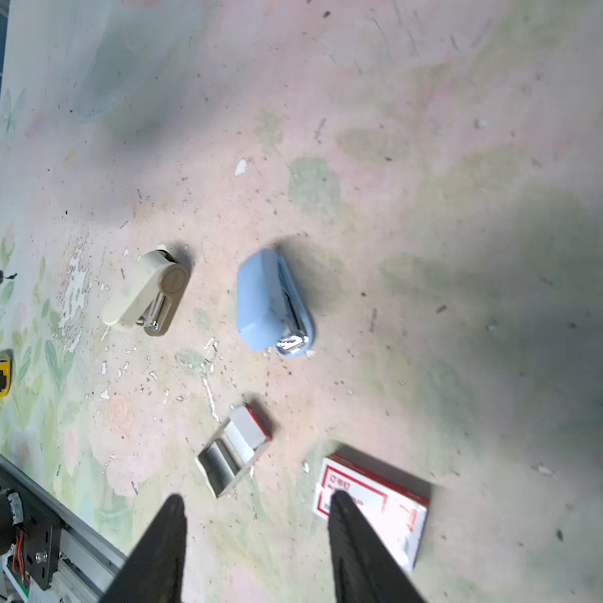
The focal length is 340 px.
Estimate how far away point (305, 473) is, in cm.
20.2
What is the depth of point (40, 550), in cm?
36.6
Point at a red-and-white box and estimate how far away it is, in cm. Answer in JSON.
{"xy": [393, 507], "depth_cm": 16.0}
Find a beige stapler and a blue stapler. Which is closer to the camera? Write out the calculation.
Beige stapler: at (145, 302), depth ≈ 25.8 cm
Blue stapler: at (272, 315), depth ≈ 17.6 cm
Compare the depths: 17.6 < 25.8
Closer: blue stapler
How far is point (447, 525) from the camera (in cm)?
15.8
